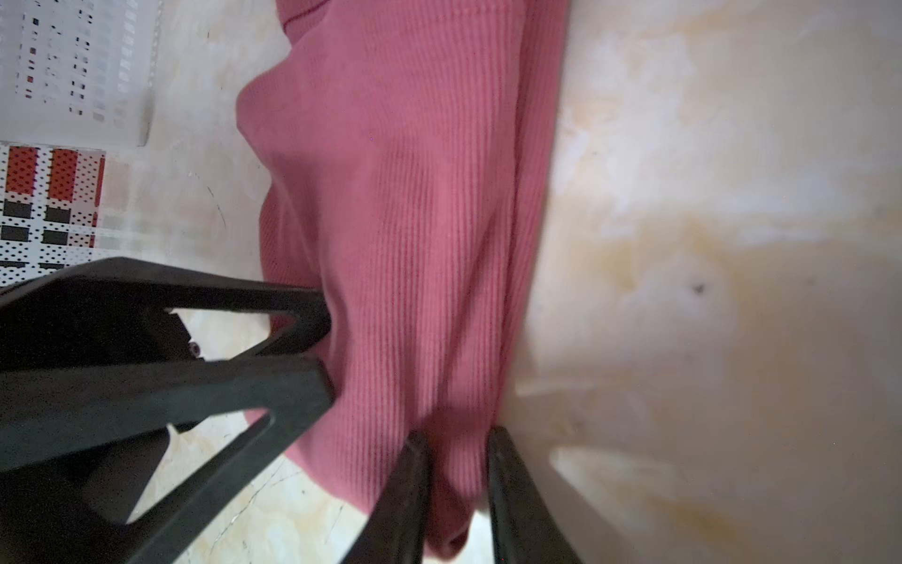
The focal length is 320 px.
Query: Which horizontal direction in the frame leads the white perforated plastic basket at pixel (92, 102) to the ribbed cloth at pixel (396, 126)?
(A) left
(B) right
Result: B
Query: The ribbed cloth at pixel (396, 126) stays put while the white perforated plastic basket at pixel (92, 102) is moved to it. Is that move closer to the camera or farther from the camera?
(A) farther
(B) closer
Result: B
